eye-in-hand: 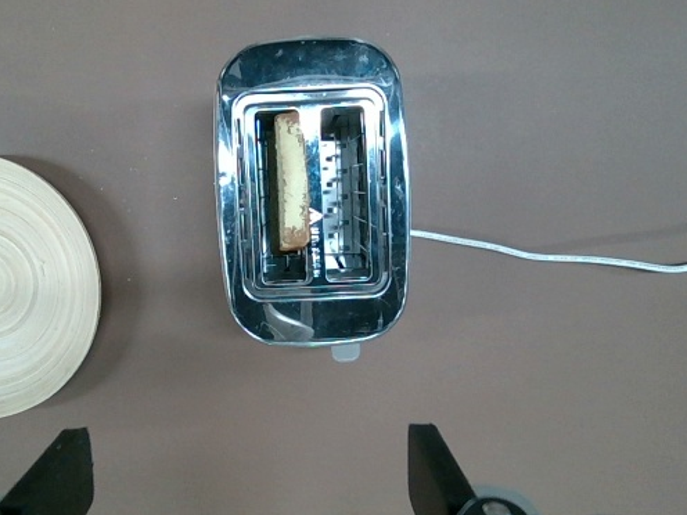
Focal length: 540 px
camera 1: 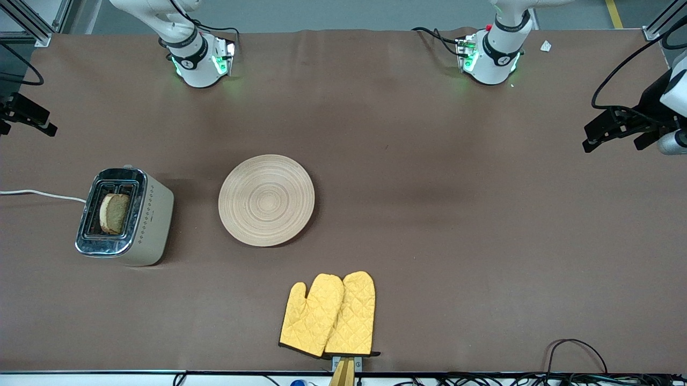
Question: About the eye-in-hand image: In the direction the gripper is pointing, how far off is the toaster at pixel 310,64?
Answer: 27.2cm

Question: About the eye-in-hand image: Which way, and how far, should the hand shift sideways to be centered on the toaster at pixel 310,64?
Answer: right: 3.3cm

